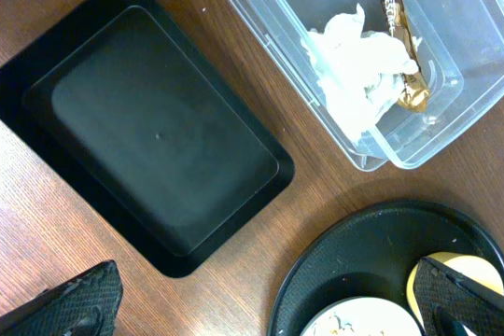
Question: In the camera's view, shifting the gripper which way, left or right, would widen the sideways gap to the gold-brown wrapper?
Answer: left

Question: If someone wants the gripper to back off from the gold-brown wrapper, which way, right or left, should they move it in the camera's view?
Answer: left

